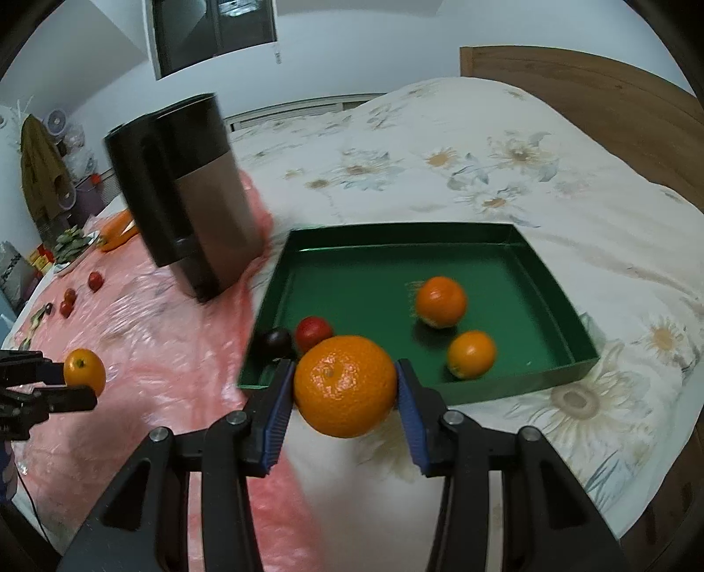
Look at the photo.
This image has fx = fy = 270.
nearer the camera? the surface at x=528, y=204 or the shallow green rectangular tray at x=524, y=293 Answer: the shallow green rectangular tray at x=524, y=293
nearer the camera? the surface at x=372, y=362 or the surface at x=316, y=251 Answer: the surface at x=372, y=362
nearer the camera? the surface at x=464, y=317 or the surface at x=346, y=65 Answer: the surface at x=464, y=317
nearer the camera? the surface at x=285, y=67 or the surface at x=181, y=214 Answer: the surface at x=181, y=214
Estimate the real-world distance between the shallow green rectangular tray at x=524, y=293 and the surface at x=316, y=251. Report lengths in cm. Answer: 26 cm
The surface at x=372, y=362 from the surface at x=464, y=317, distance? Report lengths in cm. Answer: 17 cm
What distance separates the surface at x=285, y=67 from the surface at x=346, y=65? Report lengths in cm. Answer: 42 cm
